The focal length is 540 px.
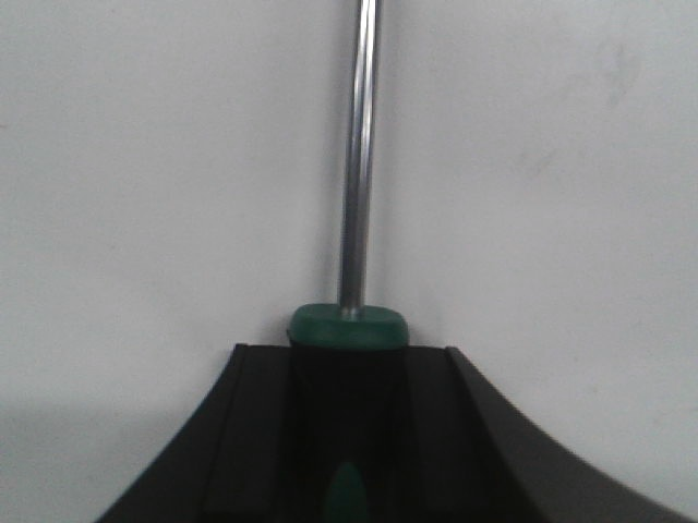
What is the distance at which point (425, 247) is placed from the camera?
0.131m

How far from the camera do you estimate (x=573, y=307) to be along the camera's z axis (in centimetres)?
13.5

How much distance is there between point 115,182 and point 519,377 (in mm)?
107

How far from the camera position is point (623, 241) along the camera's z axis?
13.6 centimetres

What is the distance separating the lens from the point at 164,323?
136 millimetres

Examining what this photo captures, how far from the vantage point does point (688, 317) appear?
0.139 m

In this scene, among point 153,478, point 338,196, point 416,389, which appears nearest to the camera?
point 153,478

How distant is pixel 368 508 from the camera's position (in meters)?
0.096

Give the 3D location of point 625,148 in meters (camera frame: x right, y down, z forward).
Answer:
(0.067, -0.022, 0.130)

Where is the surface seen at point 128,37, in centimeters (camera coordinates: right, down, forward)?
(-5.1, -4.7, 12.6)

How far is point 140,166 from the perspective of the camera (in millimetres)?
129

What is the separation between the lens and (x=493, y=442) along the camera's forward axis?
7.5 centimetres

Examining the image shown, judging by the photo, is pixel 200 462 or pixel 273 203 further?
pixel 273 203

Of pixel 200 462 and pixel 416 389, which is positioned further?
pixel 416 389

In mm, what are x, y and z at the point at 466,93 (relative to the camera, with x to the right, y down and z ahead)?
(28, -35, 129)

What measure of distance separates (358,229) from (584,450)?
0.256 ft

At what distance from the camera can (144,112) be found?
0.130 meters

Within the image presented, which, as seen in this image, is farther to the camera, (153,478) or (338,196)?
(338,196)

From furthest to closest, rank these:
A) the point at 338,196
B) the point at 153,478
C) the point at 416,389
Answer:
the point at 338,196
the point at 416,389
the point at 153,478

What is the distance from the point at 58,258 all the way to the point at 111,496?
0.060m

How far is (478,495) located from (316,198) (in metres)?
0.072

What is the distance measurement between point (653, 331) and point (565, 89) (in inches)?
2.54

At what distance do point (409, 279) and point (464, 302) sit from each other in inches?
0.60
